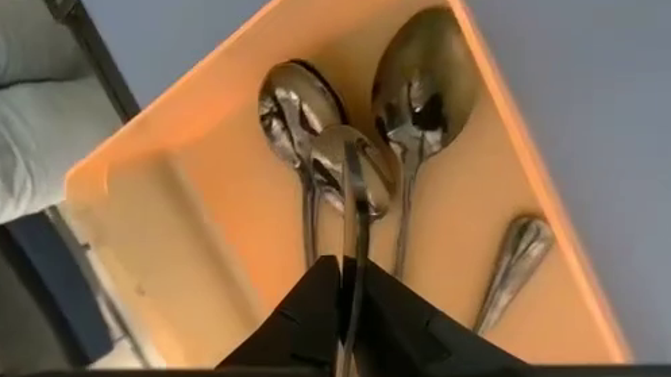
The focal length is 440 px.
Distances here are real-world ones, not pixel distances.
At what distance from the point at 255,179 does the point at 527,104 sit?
0.417 feet

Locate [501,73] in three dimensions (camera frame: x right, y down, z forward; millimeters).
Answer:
(59, -41, 161)

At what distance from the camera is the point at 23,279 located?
0.895m

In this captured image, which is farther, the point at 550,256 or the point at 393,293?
the point at 550,256

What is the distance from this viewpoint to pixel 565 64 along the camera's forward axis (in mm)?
153

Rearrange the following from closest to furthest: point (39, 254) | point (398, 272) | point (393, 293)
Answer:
1. point (393, 293)
2. point (398, 272)
3. point (39, 254)

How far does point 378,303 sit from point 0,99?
57.5 cm

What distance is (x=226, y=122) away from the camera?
0.718 feet

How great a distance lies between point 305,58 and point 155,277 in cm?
12.4

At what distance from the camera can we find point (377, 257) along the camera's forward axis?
0.205m

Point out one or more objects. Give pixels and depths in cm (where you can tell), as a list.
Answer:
- brown bin [137,195]: 21.0 cm
- dark metal spoon [351,173]

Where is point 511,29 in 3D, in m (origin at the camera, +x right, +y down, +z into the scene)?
(0.060, -0.054, 0.156)

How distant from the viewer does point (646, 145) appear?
5.98 inches

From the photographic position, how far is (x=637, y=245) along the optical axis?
6.43 inches

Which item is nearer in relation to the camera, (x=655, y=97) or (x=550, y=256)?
(x=655, y=97)

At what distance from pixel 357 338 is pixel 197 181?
0.173 meters

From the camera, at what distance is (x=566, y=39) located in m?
0.150

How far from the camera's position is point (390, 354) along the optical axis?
71 mm
